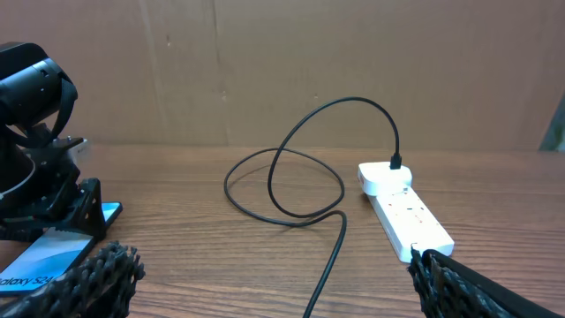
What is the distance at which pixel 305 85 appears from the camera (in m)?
0.57

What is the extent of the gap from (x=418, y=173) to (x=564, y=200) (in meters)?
0.20

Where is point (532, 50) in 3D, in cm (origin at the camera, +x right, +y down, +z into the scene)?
(45.0, -19.0, 50.6)

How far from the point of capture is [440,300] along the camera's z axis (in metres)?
0.08

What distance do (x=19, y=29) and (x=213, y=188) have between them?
0.54m

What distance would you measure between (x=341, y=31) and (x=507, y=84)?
1.081ft

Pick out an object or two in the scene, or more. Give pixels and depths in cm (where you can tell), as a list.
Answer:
- socket (406, 212): 36.9 cm
- brown wall (264, 71): 57.0 cm
- cable (331, 256)

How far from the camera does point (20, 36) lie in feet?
1.94

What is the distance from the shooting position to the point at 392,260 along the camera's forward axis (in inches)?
13.03

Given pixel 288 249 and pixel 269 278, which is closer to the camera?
pixel 269 278

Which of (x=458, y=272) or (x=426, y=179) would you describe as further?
(x=426, y=179)

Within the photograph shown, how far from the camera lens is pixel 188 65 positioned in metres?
0.58

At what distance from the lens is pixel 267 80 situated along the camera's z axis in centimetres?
57.7

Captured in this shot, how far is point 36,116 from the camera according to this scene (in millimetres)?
274

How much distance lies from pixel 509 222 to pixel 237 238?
1.210ft

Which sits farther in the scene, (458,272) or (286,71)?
(286,71)

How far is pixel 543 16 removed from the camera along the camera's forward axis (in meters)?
0.48

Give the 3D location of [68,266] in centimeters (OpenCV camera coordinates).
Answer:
(-23.9, 12.3, 32.1)
